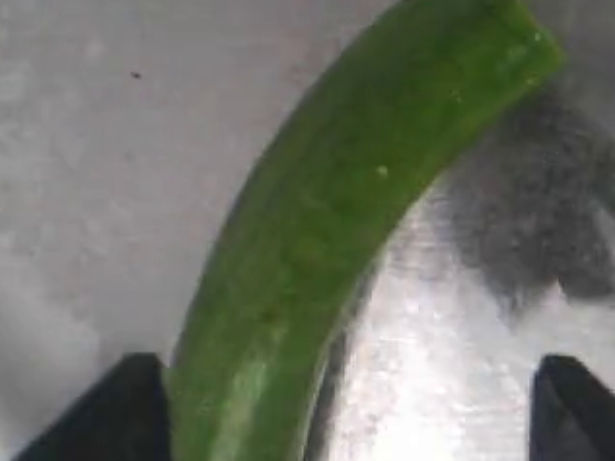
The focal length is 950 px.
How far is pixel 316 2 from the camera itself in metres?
0.176

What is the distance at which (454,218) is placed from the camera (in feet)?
0.566

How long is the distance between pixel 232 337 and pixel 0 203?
0.248 ft

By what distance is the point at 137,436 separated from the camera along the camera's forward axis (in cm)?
10.2

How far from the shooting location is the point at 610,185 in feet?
0.536

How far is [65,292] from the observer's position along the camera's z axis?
20.2 centimetres

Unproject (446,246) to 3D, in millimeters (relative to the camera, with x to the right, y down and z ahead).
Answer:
(25, 3, 174)

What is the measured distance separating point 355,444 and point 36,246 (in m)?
0.077

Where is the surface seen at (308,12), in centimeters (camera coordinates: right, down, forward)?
(0.0, -4.1, 17.7)

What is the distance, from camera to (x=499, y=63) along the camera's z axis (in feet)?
0.466

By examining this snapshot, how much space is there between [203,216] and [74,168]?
0.030m

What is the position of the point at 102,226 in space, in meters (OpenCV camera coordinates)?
(-0.041, -0.001, 0.195)

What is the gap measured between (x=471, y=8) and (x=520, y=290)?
0.178 feet

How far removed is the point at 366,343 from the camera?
0.181 metres

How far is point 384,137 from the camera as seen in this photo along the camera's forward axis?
5.72 inches

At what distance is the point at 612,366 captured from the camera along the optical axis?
16.9 cm

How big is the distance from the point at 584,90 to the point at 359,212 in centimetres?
4.7

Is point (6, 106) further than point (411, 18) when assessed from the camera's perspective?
Yes

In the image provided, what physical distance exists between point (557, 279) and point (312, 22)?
65 mm
